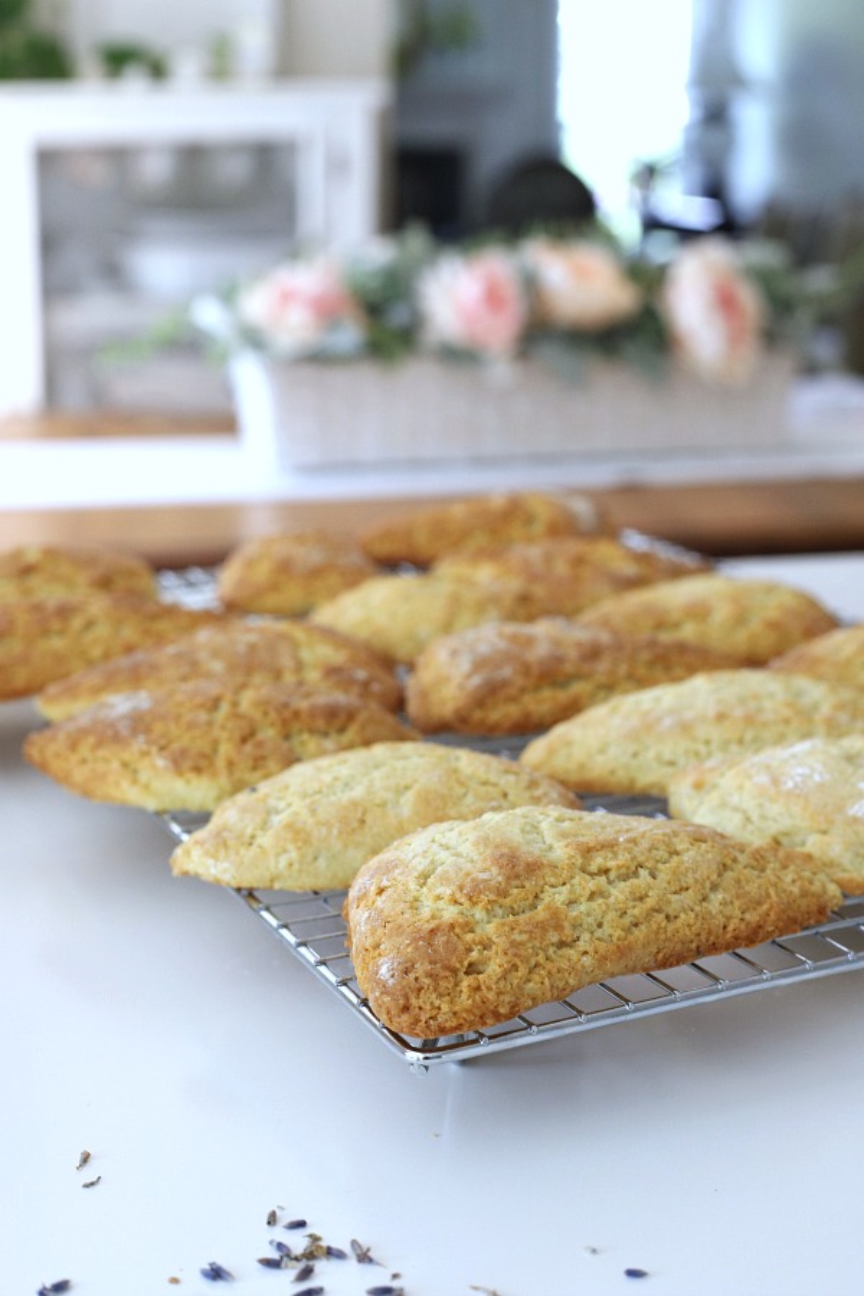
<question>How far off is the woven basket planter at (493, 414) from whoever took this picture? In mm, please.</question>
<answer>2311</answer>
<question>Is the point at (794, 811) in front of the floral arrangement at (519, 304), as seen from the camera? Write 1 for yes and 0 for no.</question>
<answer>1</answer>
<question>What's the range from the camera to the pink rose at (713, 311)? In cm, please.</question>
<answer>228.5</answer>
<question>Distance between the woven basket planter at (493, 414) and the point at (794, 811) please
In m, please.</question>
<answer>0.994</answer>
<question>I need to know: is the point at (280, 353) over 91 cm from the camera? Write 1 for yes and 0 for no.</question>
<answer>1</answer>
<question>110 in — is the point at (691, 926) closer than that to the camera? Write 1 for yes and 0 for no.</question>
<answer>1</answer>
